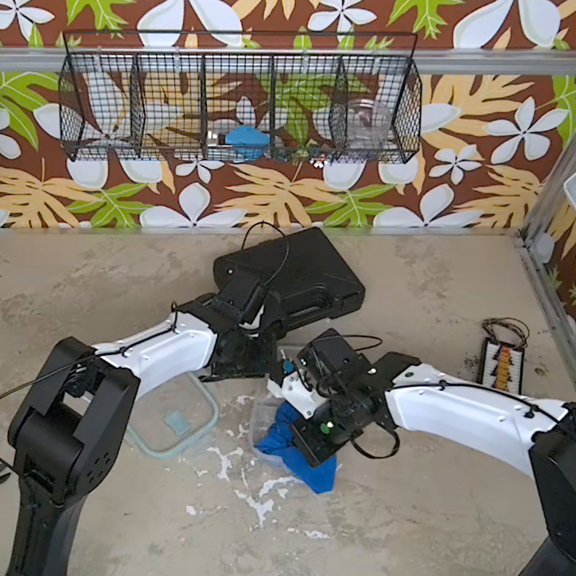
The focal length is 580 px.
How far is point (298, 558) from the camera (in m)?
0.829
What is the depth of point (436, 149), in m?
1.111
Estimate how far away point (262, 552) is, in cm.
83.5
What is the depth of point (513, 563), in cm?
82.4
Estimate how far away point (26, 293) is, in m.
1.130
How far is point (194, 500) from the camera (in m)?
0.882
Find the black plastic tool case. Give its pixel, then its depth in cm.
(286, 281), 106.1 cm
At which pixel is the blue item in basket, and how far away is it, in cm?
(248, 142), 95.6 cm
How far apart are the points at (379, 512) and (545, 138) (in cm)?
75.1
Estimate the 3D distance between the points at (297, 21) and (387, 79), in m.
0.177
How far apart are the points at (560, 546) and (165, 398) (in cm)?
61.9
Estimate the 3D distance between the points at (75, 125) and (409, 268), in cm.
69.2
